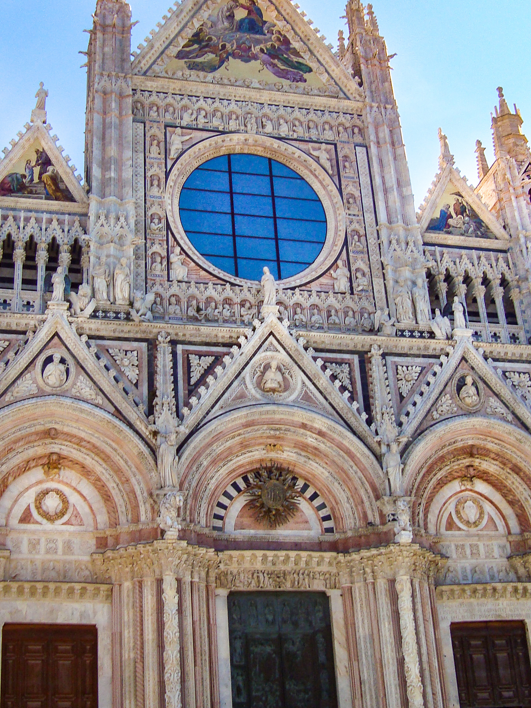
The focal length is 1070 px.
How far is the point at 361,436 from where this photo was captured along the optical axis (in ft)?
70.7

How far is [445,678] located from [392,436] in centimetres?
475

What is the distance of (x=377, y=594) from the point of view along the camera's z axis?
20313mm

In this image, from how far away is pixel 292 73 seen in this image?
2649 cm

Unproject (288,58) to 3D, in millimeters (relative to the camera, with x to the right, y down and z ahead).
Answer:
(582, -7362, 26715)

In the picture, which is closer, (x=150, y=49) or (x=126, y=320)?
(x=126, y=320)

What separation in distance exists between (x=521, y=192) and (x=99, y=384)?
38.5 feet

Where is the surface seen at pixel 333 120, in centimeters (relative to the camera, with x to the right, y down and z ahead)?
(164, -566, 2600)

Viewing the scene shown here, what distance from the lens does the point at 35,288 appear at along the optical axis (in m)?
21.9

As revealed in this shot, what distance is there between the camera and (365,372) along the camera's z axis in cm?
2243

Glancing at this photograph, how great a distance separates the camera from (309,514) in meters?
21.5

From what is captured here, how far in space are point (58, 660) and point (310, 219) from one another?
1137 cm

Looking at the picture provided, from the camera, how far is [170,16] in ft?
85.2

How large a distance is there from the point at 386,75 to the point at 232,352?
9.65m

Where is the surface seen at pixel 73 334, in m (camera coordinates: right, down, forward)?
(-3.76, -0.39, 20.81)

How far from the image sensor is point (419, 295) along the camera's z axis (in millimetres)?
23623

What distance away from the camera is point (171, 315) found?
22.2 meters

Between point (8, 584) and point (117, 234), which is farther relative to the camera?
point (117, 234)

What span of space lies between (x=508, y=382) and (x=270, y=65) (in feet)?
32.4

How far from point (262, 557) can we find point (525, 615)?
560 cm
